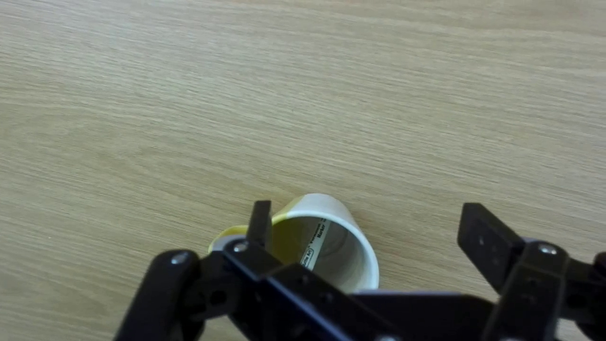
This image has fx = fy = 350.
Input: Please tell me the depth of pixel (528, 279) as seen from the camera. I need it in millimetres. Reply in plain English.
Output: Seen from the camera, pixel (528, 279) lies at a depth of 93 millimetres.
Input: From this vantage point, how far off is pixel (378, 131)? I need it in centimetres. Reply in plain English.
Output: The z-distance from the camera to pixel (378, 131) is 32.3 centimetres.
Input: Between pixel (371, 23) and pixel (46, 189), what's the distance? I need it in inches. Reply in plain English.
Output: The real-world distance between pixel (371, 23) and pixel (46, 189) is approximately 15.0 inches.
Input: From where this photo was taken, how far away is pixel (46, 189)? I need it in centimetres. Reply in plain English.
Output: Pixel (46, 189) lies at roughly 38.1 centimetres from the camera.
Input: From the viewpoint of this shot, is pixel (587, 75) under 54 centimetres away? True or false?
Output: true
